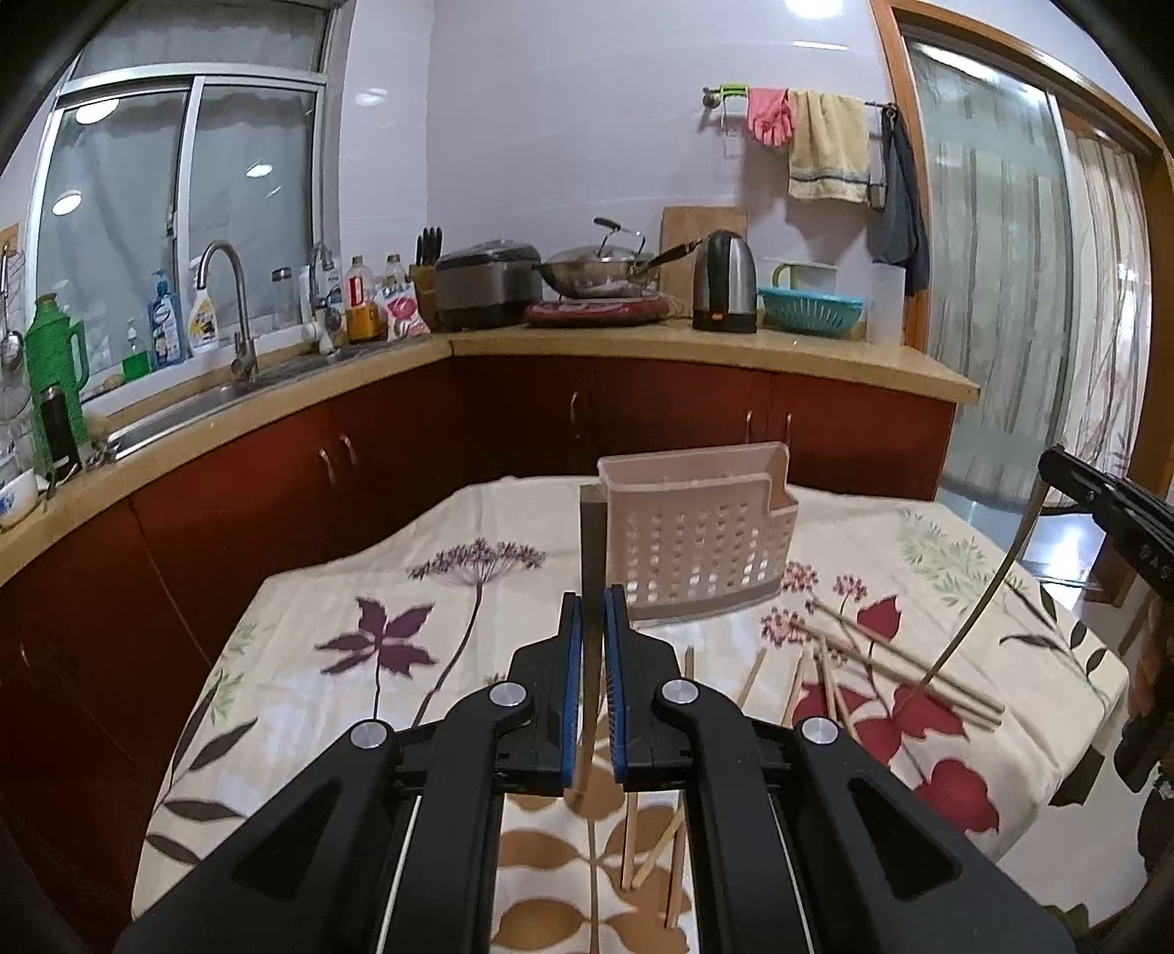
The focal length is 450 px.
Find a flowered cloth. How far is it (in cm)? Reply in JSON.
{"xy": [393, 630], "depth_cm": 40.3}
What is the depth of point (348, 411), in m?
0.761
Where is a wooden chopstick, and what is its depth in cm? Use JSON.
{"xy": [910, 657], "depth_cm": 32.5}
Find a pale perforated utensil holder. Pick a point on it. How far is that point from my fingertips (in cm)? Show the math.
Where the fingertips would meet: at (589, 611), depth ≈ 13.1 cm
Pale perforated utensil holder: at (698, 525), depth ≈ 36.7 cm
Ahead = object depth - fingertip depth = 36.7 - 13.1 = 23.6 cm
Right of the fingertips ≈ 9.0 cm
Down from the fingertips ≈ -0.9 cm
Distance = sqrt(ahead^2 + right^2 + down^2) = sqrt(23.6^2 + 9.0^2 + (-0.9)^2) = 25.3 cm
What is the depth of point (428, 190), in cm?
141.4
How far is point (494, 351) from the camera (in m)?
0.960
